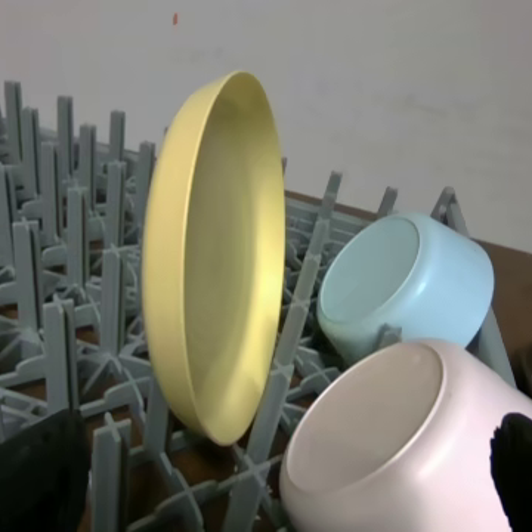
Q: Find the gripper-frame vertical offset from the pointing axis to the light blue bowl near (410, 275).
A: down by 2.1 in
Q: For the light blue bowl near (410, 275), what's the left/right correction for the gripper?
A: right by 2.6 in
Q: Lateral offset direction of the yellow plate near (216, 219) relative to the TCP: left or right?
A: left
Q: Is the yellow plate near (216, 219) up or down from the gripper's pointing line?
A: down
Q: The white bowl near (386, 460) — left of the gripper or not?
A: nope
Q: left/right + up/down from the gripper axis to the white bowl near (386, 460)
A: right by 1.3 in; down by 2.5 in
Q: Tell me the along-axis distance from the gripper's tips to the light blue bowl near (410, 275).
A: about 6.9 in
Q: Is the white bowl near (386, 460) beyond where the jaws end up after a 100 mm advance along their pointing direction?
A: nope
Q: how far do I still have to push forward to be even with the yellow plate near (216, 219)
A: about 7.2 in
